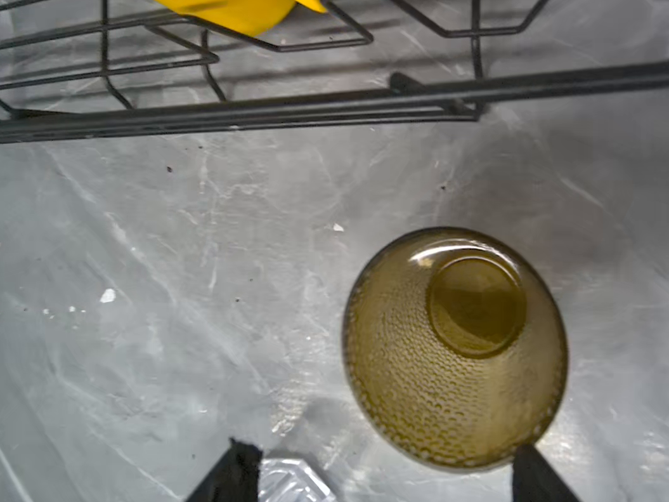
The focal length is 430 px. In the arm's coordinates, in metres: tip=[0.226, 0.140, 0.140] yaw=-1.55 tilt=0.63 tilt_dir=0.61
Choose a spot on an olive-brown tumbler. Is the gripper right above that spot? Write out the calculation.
Olive-brown tumbler: pixel (456, 346)
Where the gripper would land: (428, 394)
Gap right in the picture: about 0.009 m
Gap up in the picture: about 0.015 m
Picture right, in the arm's axes = (cos(yaw), sin(yaw)) = (cos(-1.55), sin(-1.55)) = (0.021, -1.000)
Picture up, in the arm's axes = (-sin(yaw), cos(yaw)) = (1.000, 0.021)
Move = gap right * picture right + gap up * picture up = 0.009 * (0.021, -1.000) + 0.015 * (1.000, 0.021) = (0.015, -0.009) m
Target = tip + move = (0.226, 0.140) + (0.015, -0.009) = (0.241, 0.131) m
Distance to move = sqrt(0.015^2 + (-0.009)^2) = 0.017 m
Lined up (within 0.02 m)? 0.017 < 0.02, so yes
